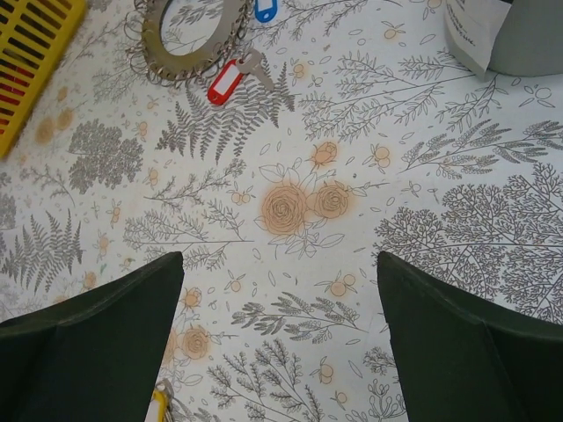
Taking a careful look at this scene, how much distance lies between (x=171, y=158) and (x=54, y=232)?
7.40 inches

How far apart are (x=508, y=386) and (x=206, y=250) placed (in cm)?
27.3

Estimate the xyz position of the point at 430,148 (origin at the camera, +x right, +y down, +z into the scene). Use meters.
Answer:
(0.106, -0.048, 0.245)

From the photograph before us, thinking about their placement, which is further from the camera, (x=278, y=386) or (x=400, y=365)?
(x=278, y=386)

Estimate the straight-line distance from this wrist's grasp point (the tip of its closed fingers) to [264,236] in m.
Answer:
0.142

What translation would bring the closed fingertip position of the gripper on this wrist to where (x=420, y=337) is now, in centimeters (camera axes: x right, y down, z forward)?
(4.3, 1.7, -4.7)

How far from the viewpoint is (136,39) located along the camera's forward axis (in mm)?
398

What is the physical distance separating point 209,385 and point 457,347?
0.261 meters

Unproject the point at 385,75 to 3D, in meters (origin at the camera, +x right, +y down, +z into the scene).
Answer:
(0.081, -0.108, 0.267)

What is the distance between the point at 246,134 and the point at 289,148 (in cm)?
4.7

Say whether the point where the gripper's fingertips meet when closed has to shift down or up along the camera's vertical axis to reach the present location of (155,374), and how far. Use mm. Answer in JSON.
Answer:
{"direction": "down", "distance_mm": 36}

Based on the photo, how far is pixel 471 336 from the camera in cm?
7.4

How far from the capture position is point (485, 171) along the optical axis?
0.228m

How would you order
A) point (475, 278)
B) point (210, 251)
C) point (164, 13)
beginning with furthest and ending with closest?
point (164, 13), point (210, 251), point (475, 278)

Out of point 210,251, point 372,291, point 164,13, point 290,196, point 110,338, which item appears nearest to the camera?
point 110,338

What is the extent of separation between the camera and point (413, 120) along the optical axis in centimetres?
25.2

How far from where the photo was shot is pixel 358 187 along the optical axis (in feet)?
0.862

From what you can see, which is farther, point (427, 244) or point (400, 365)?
point (427, 244)

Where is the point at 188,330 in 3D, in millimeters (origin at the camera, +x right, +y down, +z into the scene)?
(-83, 103, 308)

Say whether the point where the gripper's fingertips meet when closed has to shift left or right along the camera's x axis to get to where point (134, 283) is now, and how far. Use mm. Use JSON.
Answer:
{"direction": "left", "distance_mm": 43}

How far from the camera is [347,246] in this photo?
0.260 meters

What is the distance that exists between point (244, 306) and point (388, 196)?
145 mm

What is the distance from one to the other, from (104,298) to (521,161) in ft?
0.807

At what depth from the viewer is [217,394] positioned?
287 mm

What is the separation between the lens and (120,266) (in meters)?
0.355

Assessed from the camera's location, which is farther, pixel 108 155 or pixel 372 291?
pixel 108 155

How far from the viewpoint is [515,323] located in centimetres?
7.3
